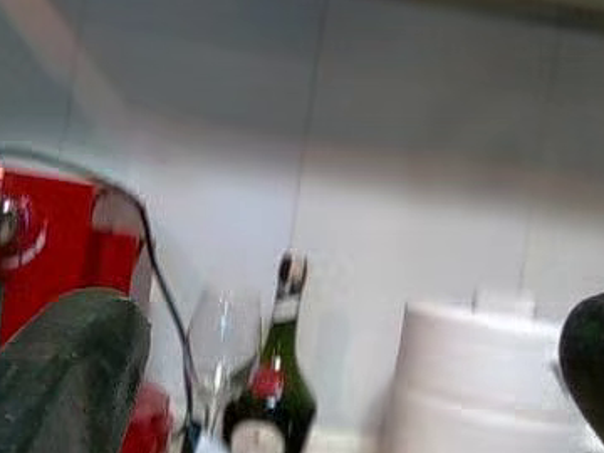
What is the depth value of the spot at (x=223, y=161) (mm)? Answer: 814
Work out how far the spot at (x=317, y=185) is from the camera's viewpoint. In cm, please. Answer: 81.5
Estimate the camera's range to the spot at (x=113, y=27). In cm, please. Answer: 82.3
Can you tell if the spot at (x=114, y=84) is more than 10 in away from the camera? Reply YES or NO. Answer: YES.
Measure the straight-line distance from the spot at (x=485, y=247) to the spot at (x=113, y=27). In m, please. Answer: 0.521
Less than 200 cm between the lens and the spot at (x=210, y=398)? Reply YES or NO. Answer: YES.
